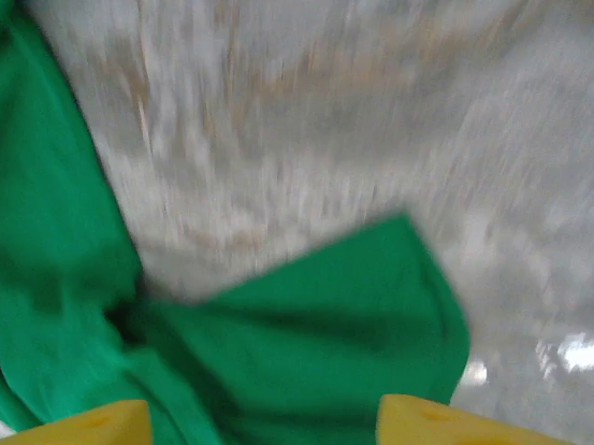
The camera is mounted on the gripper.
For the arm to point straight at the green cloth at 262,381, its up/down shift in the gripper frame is 4.2 cm down.
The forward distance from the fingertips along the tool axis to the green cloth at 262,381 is 6.0 cm.
